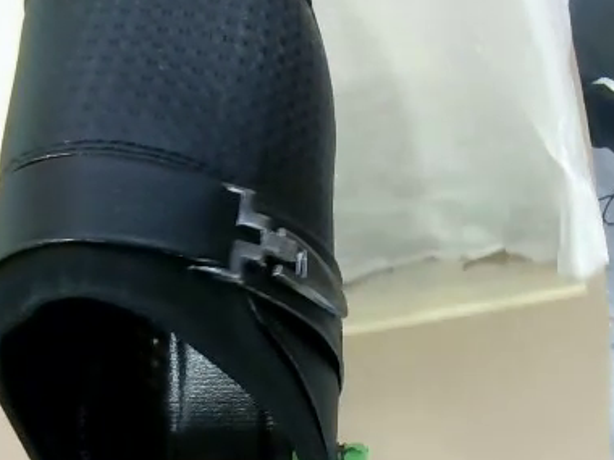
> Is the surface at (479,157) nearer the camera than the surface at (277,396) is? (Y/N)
N
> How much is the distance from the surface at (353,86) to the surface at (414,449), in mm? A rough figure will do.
274 millimeters
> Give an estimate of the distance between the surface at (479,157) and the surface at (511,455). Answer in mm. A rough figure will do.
232 millimeters
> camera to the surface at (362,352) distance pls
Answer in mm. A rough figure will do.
418 millimeters
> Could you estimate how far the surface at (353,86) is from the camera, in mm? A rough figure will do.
391 millimeters
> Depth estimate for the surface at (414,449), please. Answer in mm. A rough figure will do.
424 millimeters
